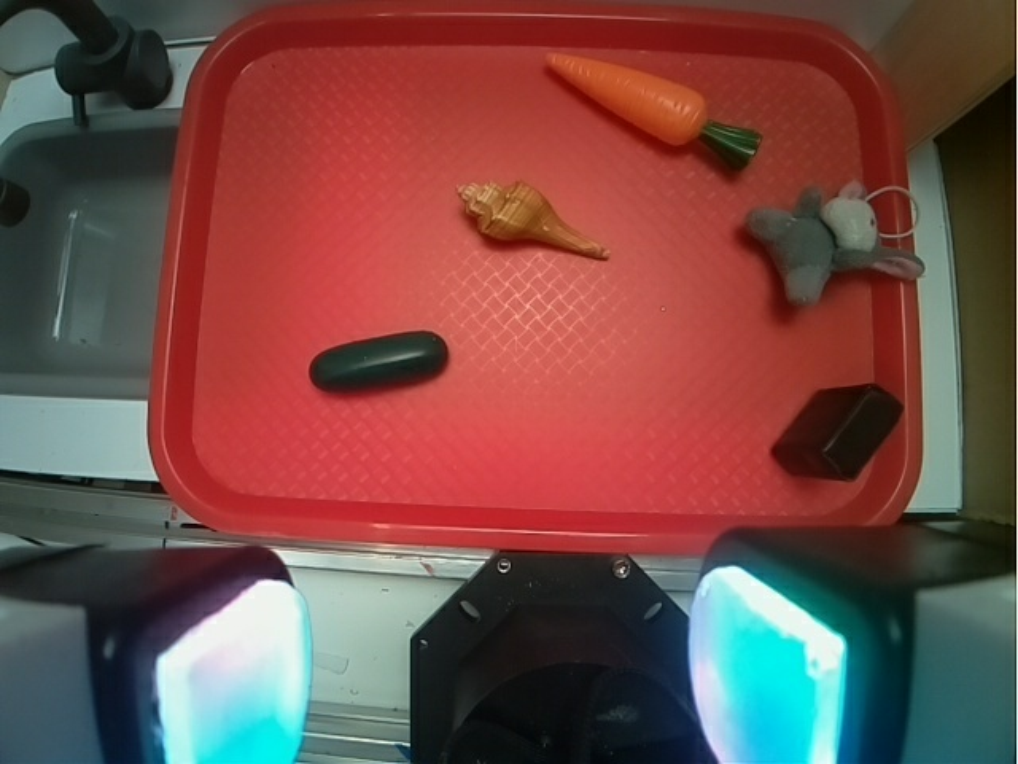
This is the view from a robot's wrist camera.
How wide is the black box, so I know how far to open the claw in cm?
5.6 cm, roughly.

Please, the length of the dark blue pebble in cm?
It's about 7.1 cm long.

distance camera the black box
Measure in cm.
About 23.4 cm.

what is distance of the grey plush mouse to the camera
Measure in cm.
Estimated at 26.1 cm.

Say how far the dark blue pebble near column 380, row 363 is from the toy carrot near column 637, row 96. Measure in cm.
They're about 20.1 cm apart.

